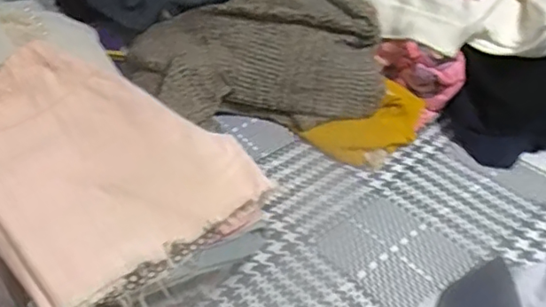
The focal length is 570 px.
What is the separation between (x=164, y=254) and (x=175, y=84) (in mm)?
367

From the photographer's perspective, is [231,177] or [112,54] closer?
[231,177]

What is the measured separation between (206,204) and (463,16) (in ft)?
1.736

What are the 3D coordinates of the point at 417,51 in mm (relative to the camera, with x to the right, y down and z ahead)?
(221, -157, 898)

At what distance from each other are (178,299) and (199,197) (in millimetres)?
118

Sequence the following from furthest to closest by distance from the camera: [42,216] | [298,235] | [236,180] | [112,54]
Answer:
[112,54] > [298,235] > [236,180] > [42,216]

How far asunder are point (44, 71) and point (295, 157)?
379 millimetres

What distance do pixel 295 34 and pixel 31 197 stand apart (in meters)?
0.477

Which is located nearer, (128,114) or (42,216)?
(42,216)

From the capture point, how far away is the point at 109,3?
1.047 meters

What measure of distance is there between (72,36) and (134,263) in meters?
0.530

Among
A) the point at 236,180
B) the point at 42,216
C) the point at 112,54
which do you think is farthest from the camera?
the point at 112,54

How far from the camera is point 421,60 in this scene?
899mm

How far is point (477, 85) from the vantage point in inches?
35.11

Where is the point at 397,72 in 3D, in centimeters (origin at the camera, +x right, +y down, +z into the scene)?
(20.3, -13.3, 95.1)

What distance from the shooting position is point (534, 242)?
759 millimetres

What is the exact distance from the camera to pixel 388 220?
0.771m

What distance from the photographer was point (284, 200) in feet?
2.597

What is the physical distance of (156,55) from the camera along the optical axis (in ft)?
3.072

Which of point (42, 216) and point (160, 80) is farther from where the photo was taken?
point (160, 80)

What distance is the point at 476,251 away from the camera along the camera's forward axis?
0.746m

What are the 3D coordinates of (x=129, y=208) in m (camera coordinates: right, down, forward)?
(-0.153, 0.059, 0.599)

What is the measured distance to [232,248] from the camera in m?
0.626
